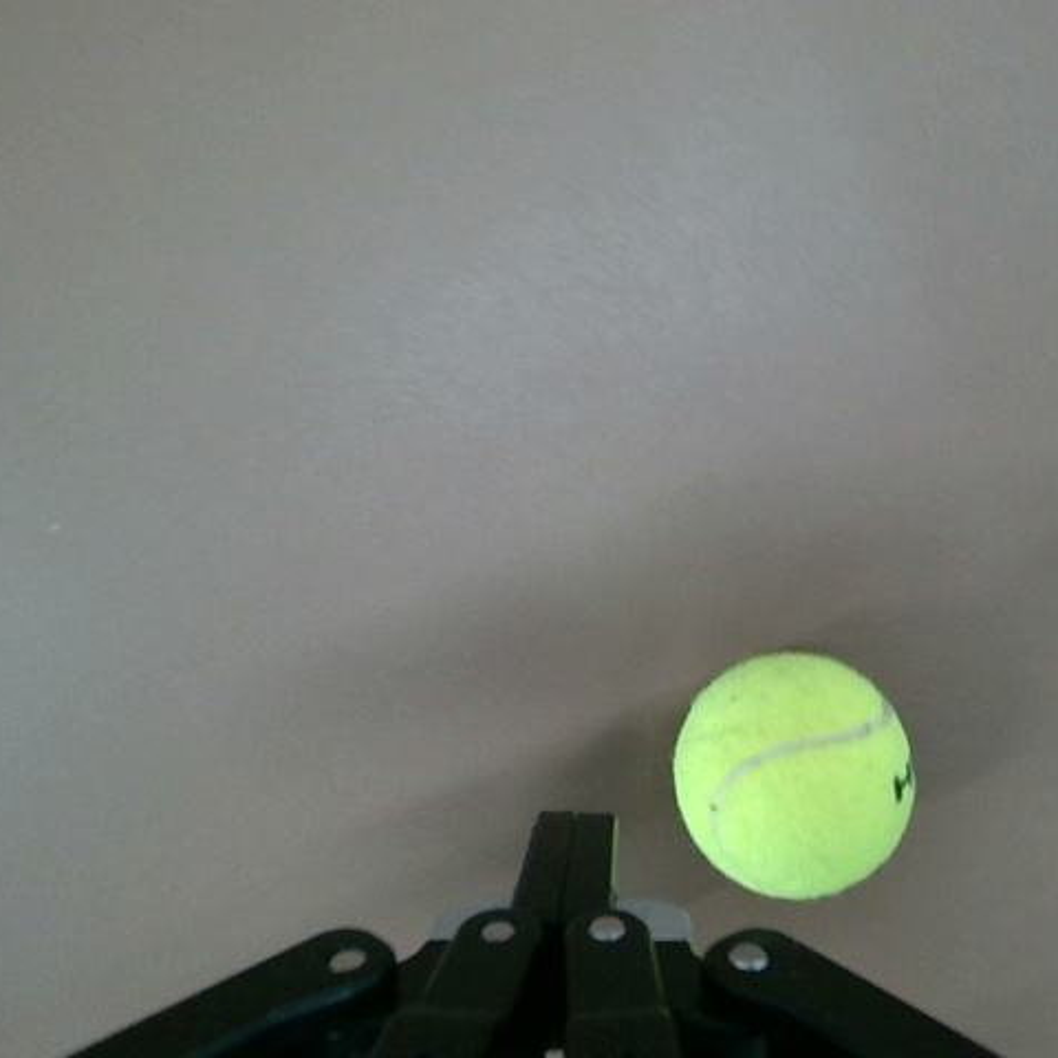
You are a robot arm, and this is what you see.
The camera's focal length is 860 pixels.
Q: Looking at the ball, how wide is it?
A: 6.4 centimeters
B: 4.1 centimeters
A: A
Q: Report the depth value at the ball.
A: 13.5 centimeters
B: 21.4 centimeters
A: B
